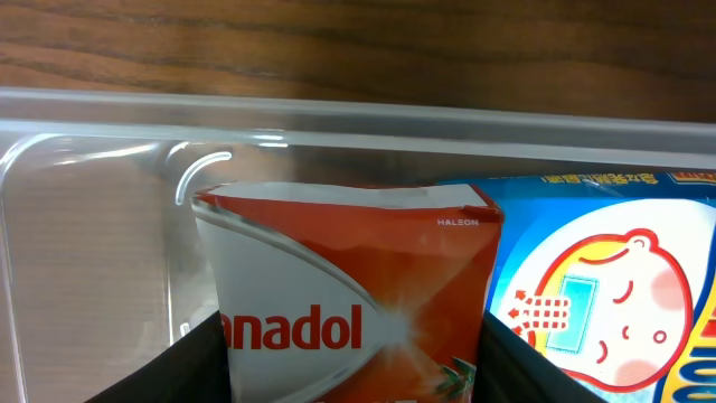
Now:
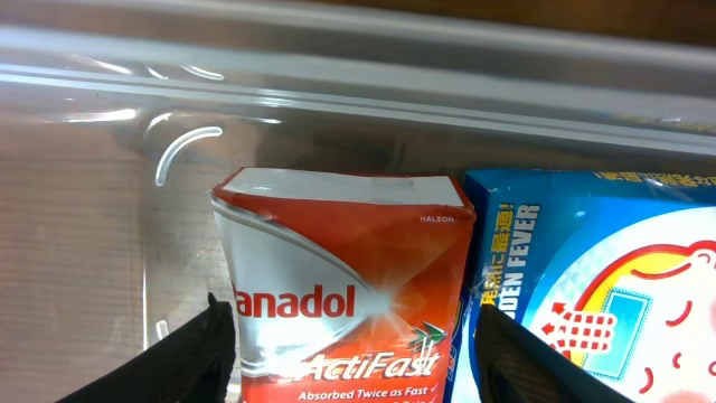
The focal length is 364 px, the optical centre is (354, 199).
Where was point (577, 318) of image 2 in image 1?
[538, 302]
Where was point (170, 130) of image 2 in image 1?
[187, 156]
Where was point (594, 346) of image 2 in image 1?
[554, 325]
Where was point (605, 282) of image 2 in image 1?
[558, 270]
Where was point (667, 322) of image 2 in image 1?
[614, 301]
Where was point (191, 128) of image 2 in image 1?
[205, 154]
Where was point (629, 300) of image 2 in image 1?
[579, 284]
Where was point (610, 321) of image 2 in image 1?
[565, 303]
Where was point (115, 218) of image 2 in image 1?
[142, 235]
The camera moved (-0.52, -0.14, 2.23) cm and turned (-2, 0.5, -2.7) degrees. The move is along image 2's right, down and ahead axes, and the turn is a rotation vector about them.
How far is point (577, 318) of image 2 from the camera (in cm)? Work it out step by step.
Same point in image 1: (538, 302)
Lens distortion: small
Corrected for the turn = (538, 302) rotated by (2, -0.5, 2.7) degrees = (528, 296)
Parallax in x = 528 - 577 = -49 px
Pixels from centre = 528 - 354 = 174 px
Depth = (focal length * move right - pixels from centre * move ahead) / parallax = (364 * (-0.52) - 174 * 2.23) / (-49) = (-189.28 - 388.02) / (-49) = -577.3 / (-49) = 11.8 cm
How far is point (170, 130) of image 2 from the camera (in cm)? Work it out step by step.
Same point in image 1: (187, 156)
Lens distortion: small
Corrected for the turn = (187, 156) rotated by (2, -0.5, 2.7) degrees = (185, 135)
Parallax in x = 185 - 170 = 15 px
Pixels from centre = 185 - 354 = -169 px
Depth = (focal length * move right - pixels from centre * move ahead) / parallax = (364 * (-0.52) - (-169) * 2.23) / 15 = (-189.28 - (-376.87)) / 15 = 187.59 / 15 = 12.5 cm
